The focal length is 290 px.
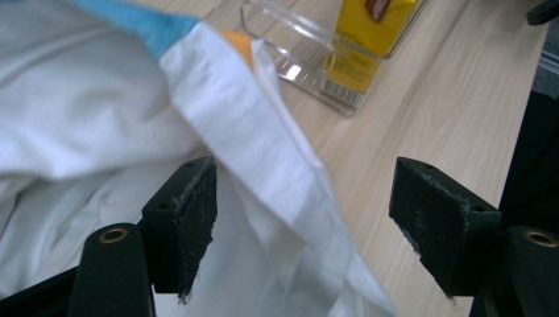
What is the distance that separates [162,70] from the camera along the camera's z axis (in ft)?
0.38

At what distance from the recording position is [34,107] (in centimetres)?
13.7

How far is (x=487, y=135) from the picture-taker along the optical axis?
10.15 inches

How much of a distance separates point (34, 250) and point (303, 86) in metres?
0.24

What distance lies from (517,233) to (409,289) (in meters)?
0.17

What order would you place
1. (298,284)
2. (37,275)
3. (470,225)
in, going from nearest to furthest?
(470,225) < (298,284) < (37,275)

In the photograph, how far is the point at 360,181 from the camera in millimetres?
234

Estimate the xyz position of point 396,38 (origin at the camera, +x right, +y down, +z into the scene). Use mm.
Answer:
(75, -77, 184)

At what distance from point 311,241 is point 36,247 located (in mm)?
185

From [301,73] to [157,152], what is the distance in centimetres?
16.2

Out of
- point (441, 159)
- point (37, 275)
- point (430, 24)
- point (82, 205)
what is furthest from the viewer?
point (430, 24)

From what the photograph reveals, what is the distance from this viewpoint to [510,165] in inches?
13.00

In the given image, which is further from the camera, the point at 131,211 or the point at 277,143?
the point at 131,211

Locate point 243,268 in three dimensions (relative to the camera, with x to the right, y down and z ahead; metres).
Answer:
(-0.026, 0.078, 0.203)

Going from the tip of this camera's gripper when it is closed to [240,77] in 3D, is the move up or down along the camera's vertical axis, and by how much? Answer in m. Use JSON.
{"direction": "up", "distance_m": 0.048}

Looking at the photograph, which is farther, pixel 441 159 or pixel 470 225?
pixel 441 159

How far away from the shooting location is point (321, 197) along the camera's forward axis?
0.504 feet

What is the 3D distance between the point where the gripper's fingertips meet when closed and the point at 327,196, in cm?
5.2

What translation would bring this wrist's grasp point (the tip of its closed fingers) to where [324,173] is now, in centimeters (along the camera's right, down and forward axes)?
(1.9, 0.2, 6.5)

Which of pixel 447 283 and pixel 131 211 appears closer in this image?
pixel 447 283

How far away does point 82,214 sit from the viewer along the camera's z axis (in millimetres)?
209

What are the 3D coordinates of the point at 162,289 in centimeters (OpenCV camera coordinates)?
(-2.9, 3.3, 7.1)

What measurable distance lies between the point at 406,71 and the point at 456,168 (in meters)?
0.10

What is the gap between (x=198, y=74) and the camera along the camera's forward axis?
0.439 feet

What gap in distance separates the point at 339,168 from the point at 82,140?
17.8 centimetres

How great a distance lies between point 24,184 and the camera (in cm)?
14.2

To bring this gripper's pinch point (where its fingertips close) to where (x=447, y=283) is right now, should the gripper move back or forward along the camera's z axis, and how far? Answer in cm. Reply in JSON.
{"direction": "back", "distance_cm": 4.0}
